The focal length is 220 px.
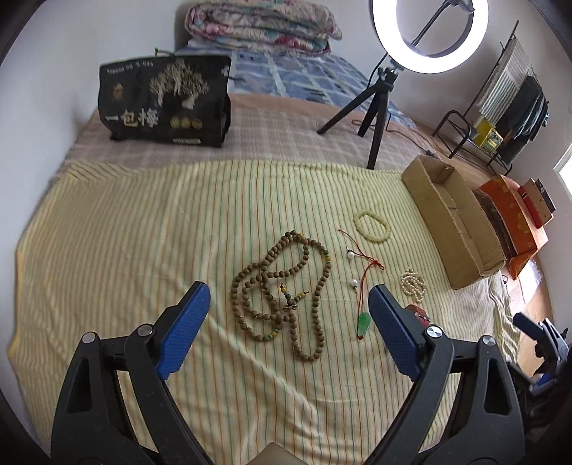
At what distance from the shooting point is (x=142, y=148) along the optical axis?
284 mm

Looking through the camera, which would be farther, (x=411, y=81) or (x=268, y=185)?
(x=411, y=81)

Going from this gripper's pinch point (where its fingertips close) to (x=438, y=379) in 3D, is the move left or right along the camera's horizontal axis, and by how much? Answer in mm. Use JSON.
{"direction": "right", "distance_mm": 46}

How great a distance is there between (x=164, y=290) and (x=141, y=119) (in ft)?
0.865

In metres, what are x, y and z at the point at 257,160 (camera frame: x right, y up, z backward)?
(-0.044, 0.100, -0.327)

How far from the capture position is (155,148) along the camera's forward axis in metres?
0.290

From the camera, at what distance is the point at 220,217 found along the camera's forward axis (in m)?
0.255

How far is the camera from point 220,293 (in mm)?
207

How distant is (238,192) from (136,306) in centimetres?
18.7

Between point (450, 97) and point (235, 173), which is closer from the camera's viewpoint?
point (235, 173)

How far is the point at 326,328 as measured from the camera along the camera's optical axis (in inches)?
8.38

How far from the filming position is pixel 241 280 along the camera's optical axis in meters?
0.221

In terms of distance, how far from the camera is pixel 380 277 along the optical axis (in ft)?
0.860

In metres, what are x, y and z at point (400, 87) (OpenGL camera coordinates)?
(0.990, 1.200, -1.446)

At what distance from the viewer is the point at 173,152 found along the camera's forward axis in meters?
0.296

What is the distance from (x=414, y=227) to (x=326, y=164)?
7.28 inches

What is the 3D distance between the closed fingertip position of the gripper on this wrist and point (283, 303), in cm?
9.9

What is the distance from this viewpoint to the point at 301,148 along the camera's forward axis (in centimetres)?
37.0

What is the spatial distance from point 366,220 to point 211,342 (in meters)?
0.262

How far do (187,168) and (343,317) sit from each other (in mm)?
277

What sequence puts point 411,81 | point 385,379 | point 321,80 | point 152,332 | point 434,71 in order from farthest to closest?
point 411,81 > point 321,80 > point 434,71 > point 385,379 > point 152,332

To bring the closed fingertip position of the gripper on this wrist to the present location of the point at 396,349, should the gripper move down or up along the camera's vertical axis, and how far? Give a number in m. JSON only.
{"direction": "down", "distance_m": 0.017}

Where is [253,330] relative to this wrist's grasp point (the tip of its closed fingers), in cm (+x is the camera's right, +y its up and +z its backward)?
(-3.2, -6.7, -6.5)

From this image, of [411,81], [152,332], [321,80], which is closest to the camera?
[152,332]

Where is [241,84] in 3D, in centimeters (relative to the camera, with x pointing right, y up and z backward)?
(-12.3, 38.6, -50.5)

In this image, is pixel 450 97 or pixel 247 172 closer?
pixel 247 172

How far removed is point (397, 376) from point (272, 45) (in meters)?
1.212
